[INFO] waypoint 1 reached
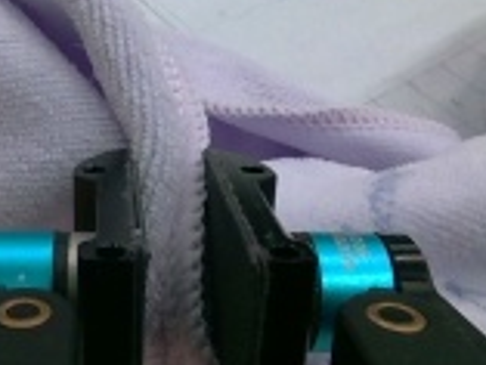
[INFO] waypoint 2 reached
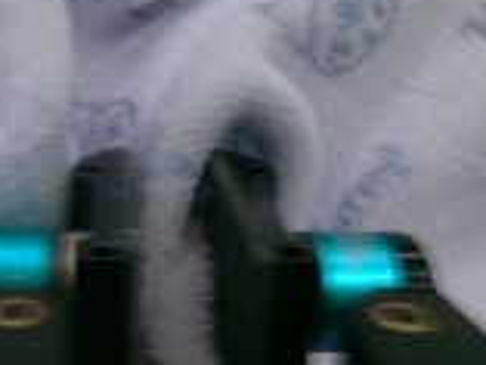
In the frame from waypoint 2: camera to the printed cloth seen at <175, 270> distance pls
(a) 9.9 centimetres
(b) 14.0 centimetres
(a)
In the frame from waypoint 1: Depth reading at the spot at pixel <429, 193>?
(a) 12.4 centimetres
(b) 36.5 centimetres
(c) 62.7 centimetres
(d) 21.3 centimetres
(a)
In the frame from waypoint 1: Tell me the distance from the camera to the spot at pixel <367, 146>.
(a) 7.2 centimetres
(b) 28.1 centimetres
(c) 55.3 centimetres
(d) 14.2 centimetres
(d)
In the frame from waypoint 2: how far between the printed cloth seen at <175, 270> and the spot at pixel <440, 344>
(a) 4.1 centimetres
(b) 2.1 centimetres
(a)
